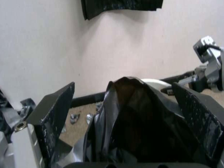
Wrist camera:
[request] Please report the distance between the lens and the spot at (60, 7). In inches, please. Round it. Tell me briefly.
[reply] From the lens, the spot at (60, 7) is about 17 inches away.
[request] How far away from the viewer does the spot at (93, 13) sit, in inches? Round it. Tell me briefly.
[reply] The distance from the camera to the spot at (93, 13) is 16 inches.
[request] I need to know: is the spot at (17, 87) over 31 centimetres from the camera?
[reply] Yes
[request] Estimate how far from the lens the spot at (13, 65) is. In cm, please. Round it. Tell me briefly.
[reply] The depth of the spot at (13, 65) is 50 centimetres.
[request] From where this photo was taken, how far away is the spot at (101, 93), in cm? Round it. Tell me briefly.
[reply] The distance between the lens and the spot at (101, 93) is 67 centimetres.
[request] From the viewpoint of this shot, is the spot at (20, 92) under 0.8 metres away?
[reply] Yes
